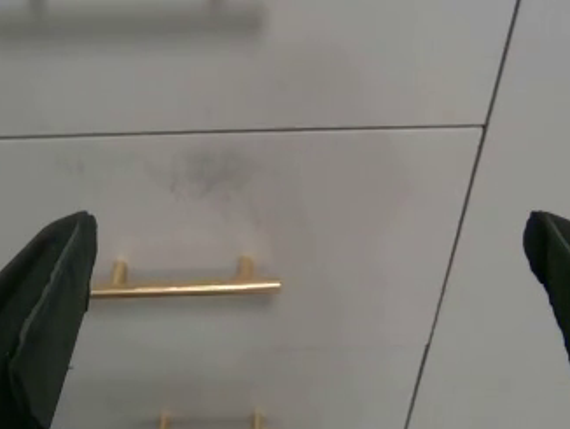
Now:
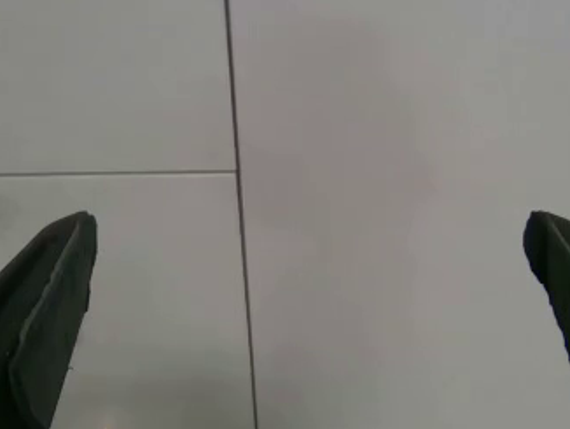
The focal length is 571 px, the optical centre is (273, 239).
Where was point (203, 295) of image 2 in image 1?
[404, 259]
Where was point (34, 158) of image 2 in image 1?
[290, 112]
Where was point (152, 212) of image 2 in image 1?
[386, 170]
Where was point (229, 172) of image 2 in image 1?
[477, 126]
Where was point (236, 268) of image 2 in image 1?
[446, 230]
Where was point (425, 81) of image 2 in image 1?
out of view
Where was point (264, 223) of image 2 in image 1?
[490, 181]
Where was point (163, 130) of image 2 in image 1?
[428, 82]
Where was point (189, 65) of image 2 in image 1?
[478, 13]
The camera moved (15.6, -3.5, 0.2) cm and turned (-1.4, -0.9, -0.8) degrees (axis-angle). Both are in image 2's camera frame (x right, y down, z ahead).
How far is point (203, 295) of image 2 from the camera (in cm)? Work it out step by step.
Match in image 1: (404, 259)
Lens distortion: small
With the camera's turn undone = (404, 259) rotated by (1.4, 0.9, 0.8) degrees = (413, 247)
Disparity in x = 413 - 203 = 210 px
Pixels from centre = 413 - 273 = 140 px
Depth = (focal length · move right - pixels from centre · move ahead) / disparity = (571 · 15.6 - 140 · 0.2) / 210 = (8907.6 - 28) / 210 = 8879.6 / 210 = 42.3 cm
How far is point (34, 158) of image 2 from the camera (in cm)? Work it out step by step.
Match in image 1: (290, 112)
Lens distortion: small
With the camera's turn undone = (290, 112) rotated by (1.4, 0.9, 0.8) degrees = (301, 98)
Disparity in x = 301 - 34 = 267 px
Pixels from centre = 301 - 273 = 28 px
Depth = (focal length · move right - pixels from centre · move ahead) / disparity = (571 · 15.6 - 28 · 0.2) / 267 = (8907.6 - 5.6) / 267 = 8902 / 267 = 33.3 cm
